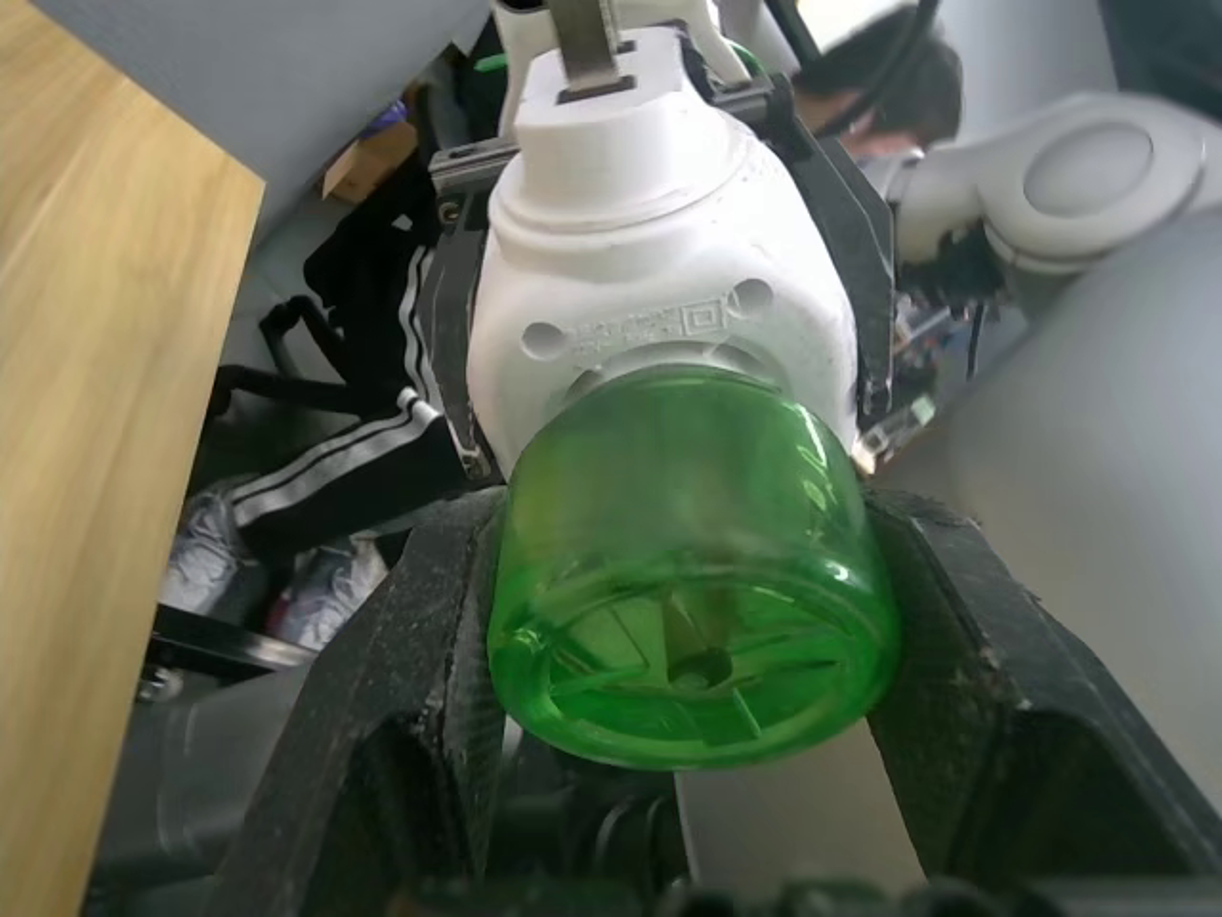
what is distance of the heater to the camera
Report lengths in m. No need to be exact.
0.09m

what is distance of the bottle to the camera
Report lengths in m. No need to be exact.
0.07m

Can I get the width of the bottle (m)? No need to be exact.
0.04m

